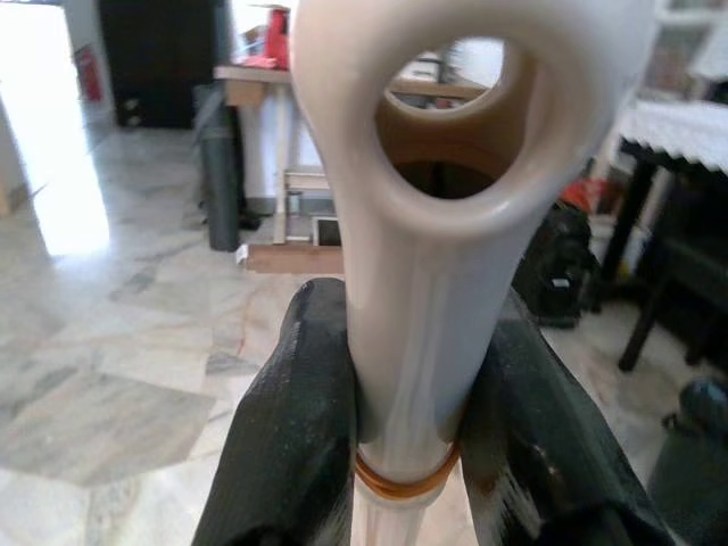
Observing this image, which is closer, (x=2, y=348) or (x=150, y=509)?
(x=150, y=509)

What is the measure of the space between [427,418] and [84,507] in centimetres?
107.8

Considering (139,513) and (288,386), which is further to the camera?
(139,513)

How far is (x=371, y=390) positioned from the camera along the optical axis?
7.0cm

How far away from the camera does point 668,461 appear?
0.943 m

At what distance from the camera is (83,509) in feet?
2.906

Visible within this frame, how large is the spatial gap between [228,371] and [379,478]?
1227mm

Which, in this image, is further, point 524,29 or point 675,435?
point 675,435

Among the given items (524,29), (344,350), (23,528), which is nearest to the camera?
(524,29)

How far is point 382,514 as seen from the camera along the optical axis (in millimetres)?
98

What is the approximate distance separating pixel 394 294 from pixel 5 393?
1.396 meters

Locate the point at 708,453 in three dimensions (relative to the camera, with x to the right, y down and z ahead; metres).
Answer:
(0.621, 0.332, 0.843)

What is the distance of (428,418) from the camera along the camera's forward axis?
0.235ft

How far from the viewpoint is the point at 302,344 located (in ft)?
0.232

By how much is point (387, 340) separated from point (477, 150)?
0.094ft

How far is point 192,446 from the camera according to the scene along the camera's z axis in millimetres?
1021

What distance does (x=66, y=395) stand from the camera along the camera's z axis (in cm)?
111.4

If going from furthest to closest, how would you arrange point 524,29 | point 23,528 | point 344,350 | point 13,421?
1. point 13,421
2. point 23,528
3. point 344,350
4. point 524,29

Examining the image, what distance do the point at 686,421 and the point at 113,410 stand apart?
1237 millimetres

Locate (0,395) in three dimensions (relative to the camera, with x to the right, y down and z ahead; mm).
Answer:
(-875, 295, 1099)

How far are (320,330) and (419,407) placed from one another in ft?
0.063

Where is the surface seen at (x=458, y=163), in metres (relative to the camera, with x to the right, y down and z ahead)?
(0.013, -0.015, 0.064)

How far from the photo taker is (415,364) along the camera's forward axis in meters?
0.063
